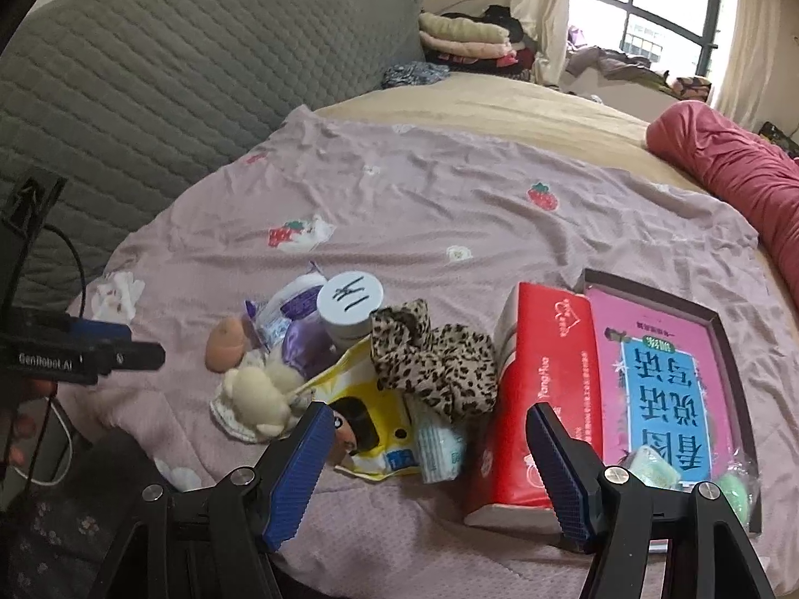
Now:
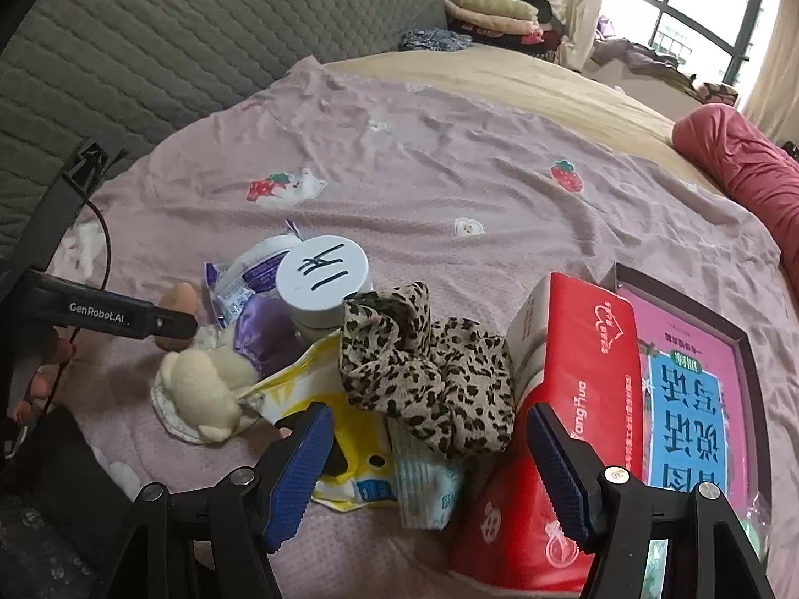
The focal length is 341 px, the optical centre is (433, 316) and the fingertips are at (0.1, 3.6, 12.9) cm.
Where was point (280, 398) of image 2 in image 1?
[328, 389]
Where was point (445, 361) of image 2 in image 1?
[444, 354]
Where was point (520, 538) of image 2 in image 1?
[507, 466]
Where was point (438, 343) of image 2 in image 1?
[438, 342]
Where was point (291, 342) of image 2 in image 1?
[326, 354]
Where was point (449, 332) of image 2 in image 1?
[446, 334]
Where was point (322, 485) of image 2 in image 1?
[359, 459]
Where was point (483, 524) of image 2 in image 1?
[482, 466]
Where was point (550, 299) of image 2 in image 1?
[518, 302]
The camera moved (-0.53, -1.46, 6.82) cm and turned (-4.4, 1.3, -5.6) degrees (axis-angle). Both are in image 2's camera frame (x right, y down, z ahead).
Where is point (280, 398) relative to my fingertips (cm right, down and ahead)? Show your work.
Same point in image 1: (328, 389)
Lens distortion: too large to triangulate
Estimated depth ≈ 14.8 cm
Right of the camera ≈ -7.3 cm
Down from the camera ≈ 3.9 cm
Offset = (right, down, depth) - fingertips = (-7.3, 3.9, 14.8) - (0.1, 3.6, 12.9) = (-7.4, 0.3, 1.9) cm
Would closing now pinch that exact spot? no
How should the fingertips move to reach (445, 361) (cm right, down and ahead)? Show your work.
Same point in image 1: (444, 354)
Lens distortion: small
With the camera's turn undone = (444, 354) rotated by (4.4, -1.3, 5.6) degrees = (434, 328)
Disparity in y = 328 - 361 = -33 px
Pixels from centre = 328 - 316 = 12 px
Depth = (focal length · move down - pixels from centre · move ahead) / disparity = (341 · (-1.46) - 12 · 6.82) / (-33) = (-497.86 - 81.84) / (-33) = -579.7 / (-33) = 17.6 cm
Right of the camera = (x - centre x) · depth / focal length = (445 - 433) · 17.6 / 341 = 0.6 cm
Down from the camera = (y - centre y) · depth / focal length = (361 - 316) · 17.6 / 341 = 2.3 cm
Offset = (right, down, depth) - fingertips = (0.6, 2.3, 17.6) - (0.1, 3.6, 12.9) = (0.5, -1.3, 4.7) cm
Would closing now pinch that exact spot? no
